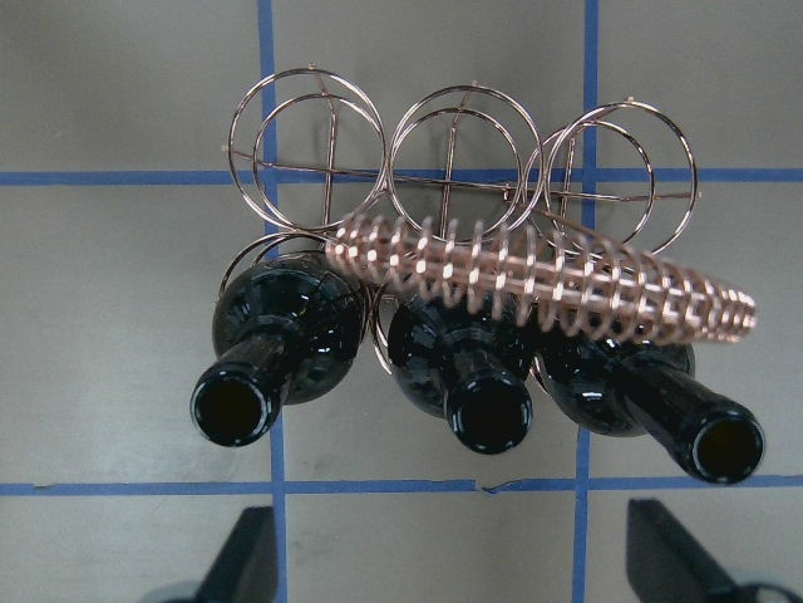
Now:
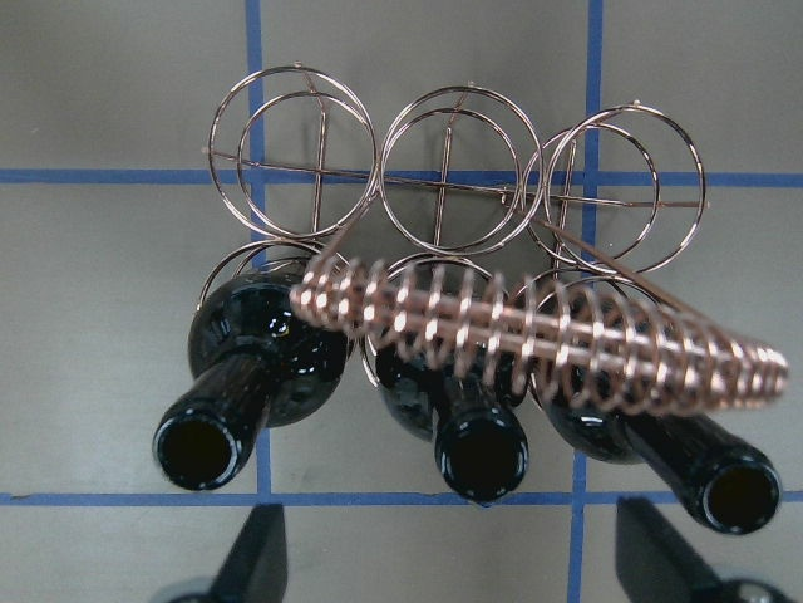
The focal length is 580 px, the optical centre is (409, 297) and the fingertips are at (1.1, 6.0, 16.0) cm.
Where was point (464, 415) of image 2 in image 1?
[474, 376]
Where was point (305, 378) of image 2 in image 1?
[322, 358]
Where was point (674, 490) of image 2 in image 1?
[668, 449]
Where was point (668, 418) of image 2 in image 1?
[659, 380]
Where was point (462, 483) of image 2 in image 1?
[472, 437]
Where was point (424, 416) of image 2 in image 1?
[435, 391]
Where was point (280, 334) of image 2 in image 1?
[300, 314]
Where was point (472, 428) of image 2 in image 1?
[481, 385]
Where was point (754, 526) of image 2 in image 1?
[741, 476]
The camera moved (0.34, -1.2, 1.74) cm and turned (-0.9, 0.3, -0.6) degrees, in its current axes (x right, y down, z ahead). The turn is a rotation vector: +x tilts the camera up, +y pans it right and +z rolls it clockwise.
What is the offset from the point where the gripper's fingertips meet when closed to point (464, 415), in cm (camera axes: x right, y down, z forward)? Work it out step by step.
Match in image 1: (474, 376)
Lens distortion: small
With the camera's turn undone = (474, 376) rotated by (0.9, -0.3, 0.6) degrees = (470, 367)
Parallax in y = 367 - 415 = -48 px
Pixels from centre = 367 - 297 = 70 px
Depth = (focal length · move down - pixels from centre · move ahead) / parallax = (580 · (-1.2) - 70 · 1.74) / (-48) = (-696 - 121.8) / (-48) = -817.8 / (-48) = 17.0 cm
Right of the camera = (x - centre x) · depth / focal length = (464 - 409) · 17.0 / 580 = 1.6 cm
Down from the camera = (y - centre y) · depth / focal length = (415 - 297) · 17.0 / 580 = 3.5 cm
Offset = (right, down, depth) - fingertips = (1.6, 3.5, 17.0) - (1.1, 6.0, 16.0) = (0.5, -2.5, 1.0) cm
Between the fingers? no
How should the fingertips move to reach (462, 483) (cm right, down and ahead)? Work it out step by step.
Match in image 1: (472, 437)
Lens distortion: small
With the camera's turn undone = (472, 437) rotated by (0.9, -0.3, 0.6) degrees = (467, 428)
Parallax in y = 428 - 483 = -55 px
Pixels from centre = 428 - 297 = 131 px
Depth = (focal length · move down - pixels from centre · move ahead) / parallax = (580 · (-1.2) - 131 · 1.74) / (-55) = (-696 - 227.94) / (-55) = -923.94 / (-55) = 16.8 cm
Right of the camera = (x - centre x) · depth / focal length = (462 - 409) · 16.8 / 580 = 1.5 cm
Down from the camera = (y - centre y) · depth / focal length = (483 - 297) · 16.8 / 580 = 5.4 cm
Offset = (right, down, depth) - fingertips = (1.5, 5.4, 16.8) - (1.1, 6.0, 16.0) = (0.4, -0.6, 0.8) cm
Between the fingers? maybe
